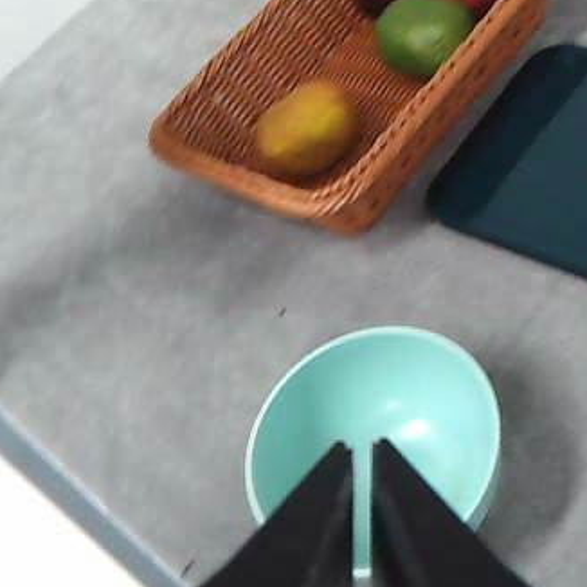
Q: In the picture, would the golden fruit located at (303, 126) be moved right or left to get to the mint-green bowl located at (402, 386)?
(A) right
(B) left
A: A
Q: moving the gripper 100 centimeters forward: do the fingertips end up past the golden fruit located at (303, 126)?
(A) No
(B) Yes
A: B
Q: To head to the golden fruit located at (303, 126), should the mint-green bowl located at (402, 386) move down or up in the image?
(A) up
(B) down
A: A
